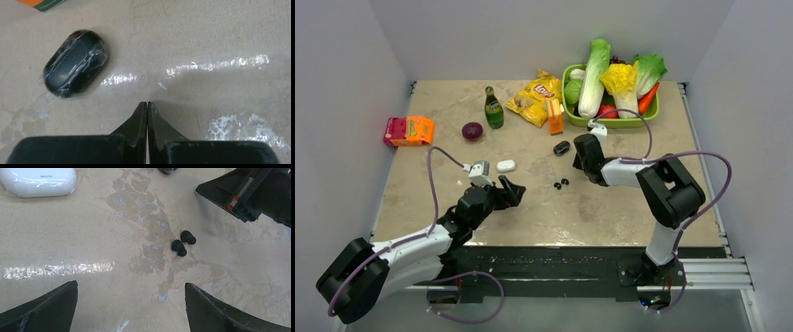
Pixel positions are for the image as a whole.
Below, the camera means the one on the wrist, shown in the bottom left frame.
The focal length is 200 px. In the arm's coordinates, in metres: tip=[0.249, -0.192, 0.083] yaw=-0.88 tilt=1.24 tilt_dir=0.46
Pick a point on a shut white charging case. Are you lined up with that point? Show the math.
Shut white charging case: pixel (37, 174)
Going straight down, the gripper lands at: (92, 297)
Error right in the image ≈ -0.072 m
Error up in the image ≈ 0.098 m
Image right, in the arm's axes = (cos(yaw), sin(yaw)) = (cos(-0.88), sin(-0.88)) = (0.637, -0.771)
Image up, in the arm's axes = (-sin(yaw), cos(yaw)) = (0.771, 0.637)
Move = error right × image right + error up × image up = -0.072 × (0.637, -0.771) + 0.098 × (0.771, 0.637) = (0.030, 0.118) m
Target = tip + move = (0.249, -0.192) + (0.030, 0.118) = (0.279, -0.074) m
Distance to move = √(0.030² + 0.118²) = 0.122 m
Lined up (within 0.02 m)? 0.122 ≥ 0.02, so no
